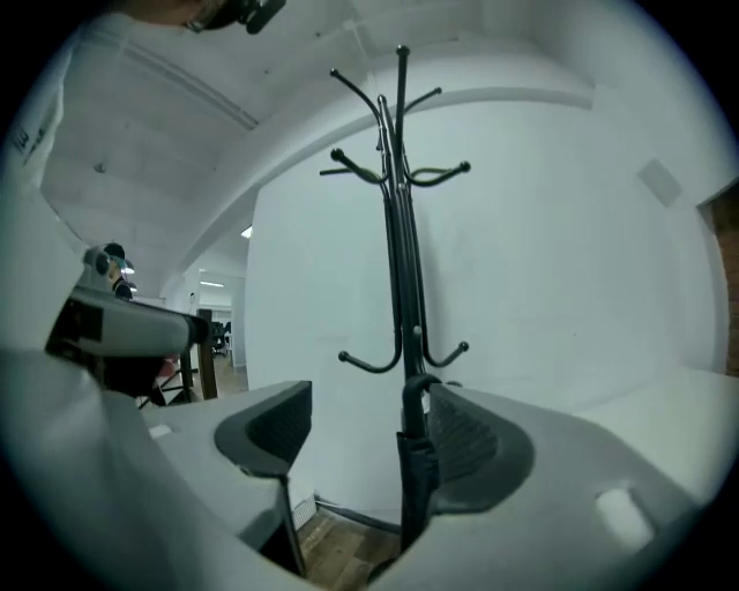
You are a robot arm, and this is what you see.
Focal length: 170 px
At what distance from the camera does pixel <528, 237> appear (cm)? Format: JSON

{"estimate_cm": 45.7}

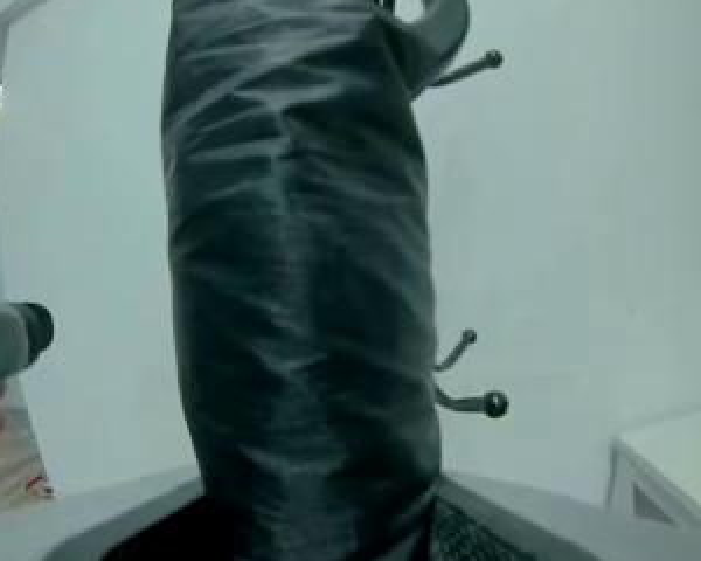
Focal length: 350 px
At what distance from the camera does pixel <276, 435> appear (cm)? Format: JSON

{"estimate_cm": 6.9}

